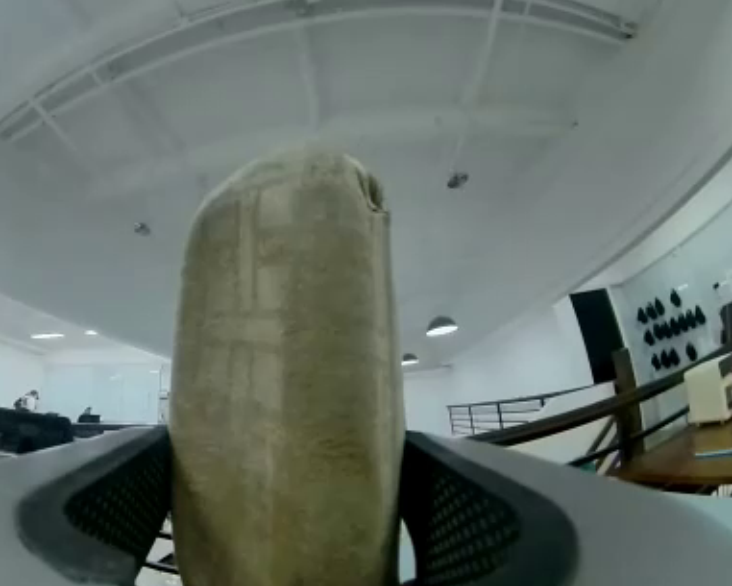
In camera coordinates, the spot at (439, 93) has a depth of 2.43 meters.
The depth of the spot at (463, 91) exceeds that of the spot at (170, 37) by 1.18 meters.
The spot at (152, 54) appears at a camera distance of 1.31 meters.
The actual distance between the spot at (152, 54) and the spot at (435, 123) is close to 2.53 meters.
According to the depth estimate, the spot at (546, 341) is 4.44 meters from the camera.
